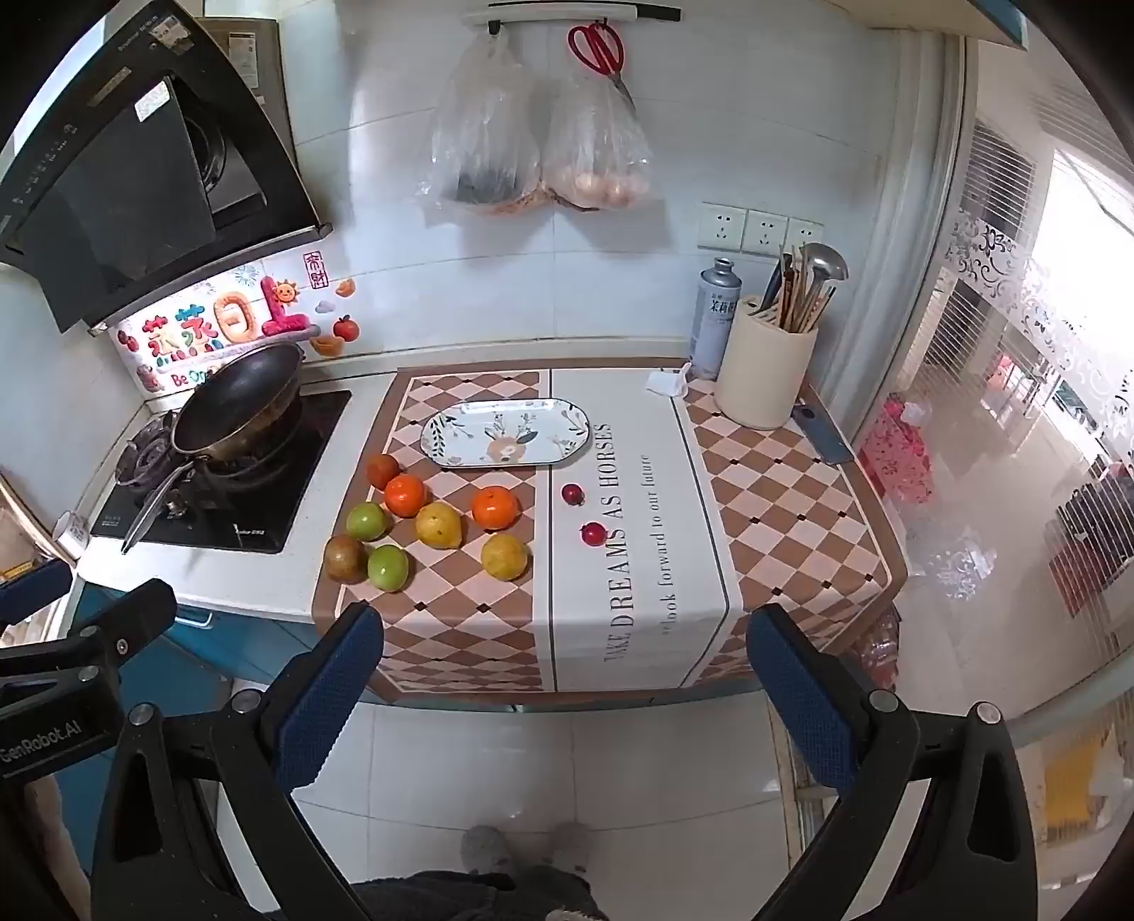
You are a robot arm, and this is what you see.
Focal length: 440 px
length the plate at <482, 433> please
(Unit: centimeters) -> Around 28.3cm
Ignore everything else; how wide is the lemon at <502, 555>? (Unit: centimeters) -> Around 5.9cm
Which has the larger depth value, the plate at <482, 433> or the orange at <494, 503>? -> The plate
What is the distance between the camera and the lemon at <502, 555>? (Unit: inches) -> Around 21.0in
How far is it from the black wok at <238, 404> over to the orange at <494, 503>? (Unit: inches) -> Around 24.7in
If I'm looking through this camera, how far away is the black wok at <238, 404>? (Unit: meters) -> Around 0.716m
